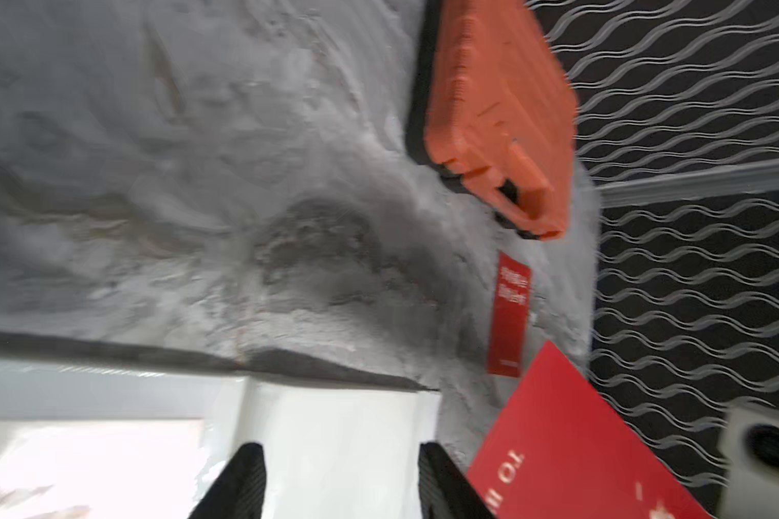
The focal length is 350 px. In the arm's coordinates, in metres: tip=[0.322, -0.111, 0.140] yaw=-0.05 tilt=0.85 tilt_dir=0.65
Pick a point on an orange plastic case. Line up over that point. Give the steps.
Orange plastic case: at (501, 97)
Where the gripper would land: (200, 379)
Offset right in the picture ≈ 0.246 m
Offset up in the picture ≈ 0.205 m
Picture right, in the arm's axes = (cos(yaw), sin(yaw)) = (cos(-0.05), sin(-0.05)) = (0.999, -0.050)
Picture up, in the arm's axes = (-sin(yaw), cos(yaw)) = (0.050, 0.999)
Move = offset right · picture right + offset up · picture up = 0.246 · (0.999, -0.050) + 0.205 · (0.050, 0.999) = (0.256, 0.192) m
Goal = tip + move = (0.322, -0.111) + (0.256, 0.192) = (0.578, 0.081) m
Length of the move = √(0.256² + 0.192²) = 0.320 m
Lined up already (within 0.02 m)? 0.320 ≥ 0.02, so no
